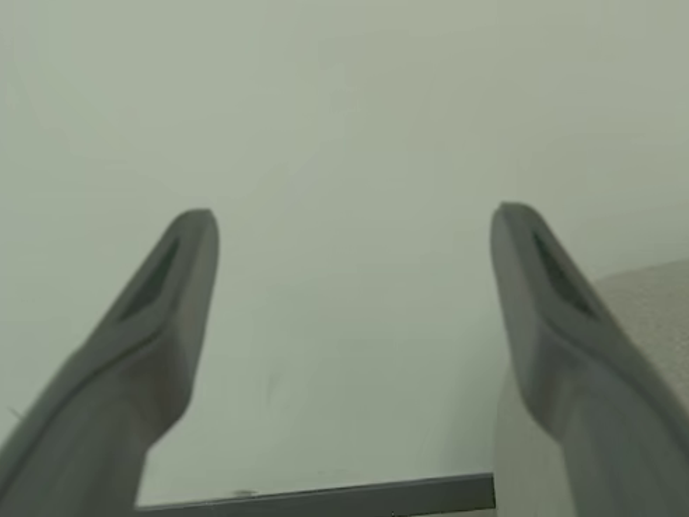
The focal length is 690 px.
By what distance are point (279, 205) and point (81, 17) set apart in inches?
7.86

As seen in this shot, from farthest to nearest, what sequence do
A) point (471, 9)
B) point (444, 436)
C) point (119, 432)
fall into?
point (444, 436) > point (471, 9) > point (119, 432)

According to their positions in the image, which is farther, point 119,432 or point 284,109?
point 284,109

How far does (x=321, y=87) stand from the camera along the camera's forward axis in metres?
0.491

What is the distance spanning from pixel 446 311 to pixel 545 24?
24.5 centimetres

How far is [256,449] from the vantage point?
694 millimetres

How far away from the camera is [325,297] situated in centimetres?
59.0

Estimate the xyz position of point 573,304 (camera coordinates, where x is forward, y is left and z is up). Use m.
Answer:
(0.090, -0.029, -0.006)

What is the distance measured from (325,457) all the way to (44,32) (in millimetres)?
458

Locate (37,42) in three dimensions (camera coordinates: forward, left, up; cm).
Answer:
(48.5, 22.4, 15.7)

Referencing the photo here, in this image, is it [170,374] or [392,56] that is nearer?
[170,374]

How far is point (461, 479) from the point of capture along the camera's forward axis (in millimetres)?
696

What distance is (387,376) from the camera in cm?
63.3

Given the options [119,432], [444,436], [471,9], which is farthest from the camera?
[444,436]

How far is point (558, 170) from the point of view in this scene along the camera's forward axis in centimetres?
51.4

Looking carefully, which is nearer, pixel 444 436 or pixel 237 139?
pixel 237 139

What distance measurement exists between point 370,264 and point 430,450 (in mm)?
217

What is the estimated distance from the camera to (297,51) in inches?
18.82

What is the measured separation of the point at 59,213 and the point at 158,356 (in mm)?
527

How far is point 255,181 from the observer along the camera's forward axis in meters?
0.535

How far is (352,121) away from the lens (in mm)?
504

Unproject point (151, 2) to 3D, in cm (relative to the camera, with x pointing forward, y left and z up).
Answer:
(46.5, 13.3, 17.8)

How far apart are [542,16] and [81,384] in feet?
1.469
